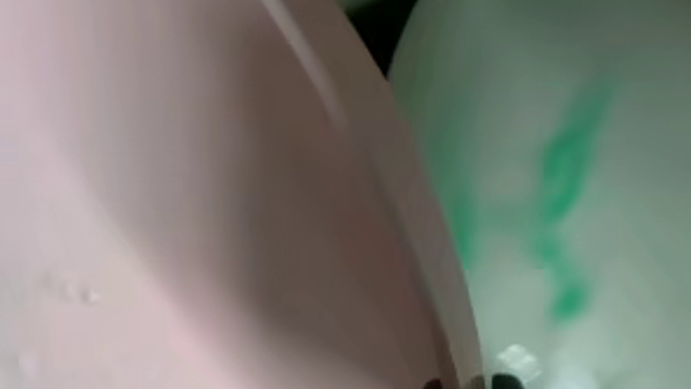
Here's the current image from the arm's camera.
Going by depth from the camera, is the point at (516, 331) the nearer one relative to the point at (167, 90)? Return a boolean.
False
